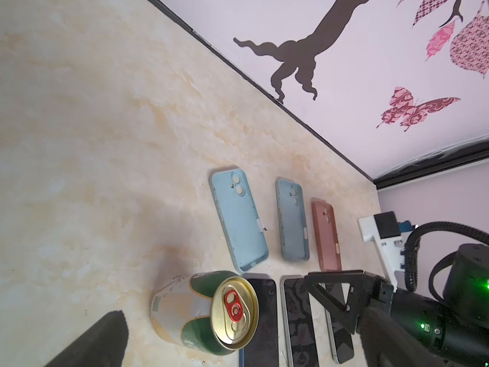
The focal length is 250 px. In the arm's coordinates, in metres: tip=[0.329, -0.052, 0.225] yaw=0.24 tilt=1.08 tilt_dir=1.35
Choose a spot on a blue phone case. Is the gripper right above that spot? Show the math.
Blue phone case: pixel (236, 211)
Where the gripper would land: (97, 319)
Gap right in the picture ~ 0.173 m
Gap up in the picture ~ 0.145 m
Picture right, in the arm's axes = (cos(yaw), sin(yaw)) = (cos(0.24), sin(0.24)) = (0.971, 0.238)
Picture up, in the arm's axes = (-sin(yaw), cos(yaw)) = (-0.238, 0.971)
Move = gap right * picture right + gap up * picture up = 0.173 * (0.971, 0.238) + 0.145 * (-0.238, 0.971) = (0.133, 0.182) m
New position = tip + move = (0.329, -0.052) + (0.133, 0.182) = (0.462, 0.130) m
Length of the move = sqrt(0.133**2 + 0.182**2) = 0.225 m
Lined up (within 0.02 m)? 0.225 >= 0.02, so no
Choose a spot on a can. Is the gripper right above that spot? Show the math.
Can: pixel (205, 312)
Where the gripper would land: (97, 319)
Gap right in the picture ~ 0.054 m
Gap up in the picture ~ 0.004 m
Picture right, in the arm's axes = (cos(yaw), sin(yaw)) = (cos(0.24), sin(0.24)) = (0.971, 0.238)
Picture up, in the arm's axes = (-sin(yaw), cos(yaw)) = (-0.238, 0.971)
Move = gap right * picture right + gap up * picture up = 0.054 * (0.971, 0.238) + 0.004 * (-0.238, 0.971) = (0.051, 0.017) m
New position = tip + move = (0.329, -0.052) + (0.051, 0.017) = (0.380, -0.035) m
Length of the move = sqrt(0.051**2 + 0.017**2) = 0.054 m
Lined up (within 0.02 m)? 0.054 >= 0.02, so no
